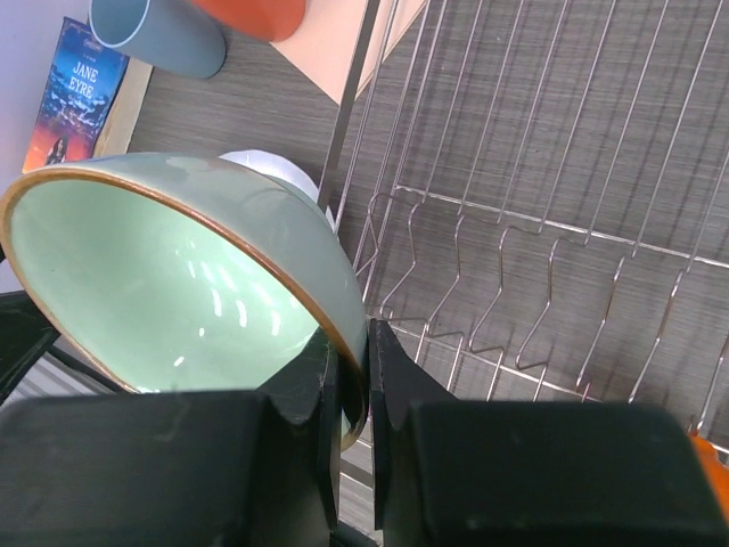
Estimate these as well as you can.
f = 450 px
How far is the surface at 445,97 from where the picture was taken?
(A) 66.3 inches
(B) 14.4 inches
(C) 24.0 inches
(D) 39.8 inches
B
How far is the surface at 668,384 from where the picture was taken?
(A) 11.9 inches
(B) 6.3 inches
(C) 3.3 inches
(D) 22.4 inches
A
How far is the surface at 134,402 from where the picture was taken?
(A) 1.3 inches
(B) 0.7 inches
A
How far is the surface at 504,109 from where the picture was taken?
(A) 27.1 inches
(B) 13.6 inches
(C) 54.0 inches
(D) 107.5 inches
B
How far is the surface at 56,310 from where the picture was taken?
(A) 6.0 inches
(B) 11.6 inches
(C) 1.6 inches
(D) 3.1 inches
A
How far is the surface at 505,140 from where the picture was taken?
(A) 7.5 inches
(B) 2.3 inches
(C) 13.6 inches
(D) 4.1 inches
C
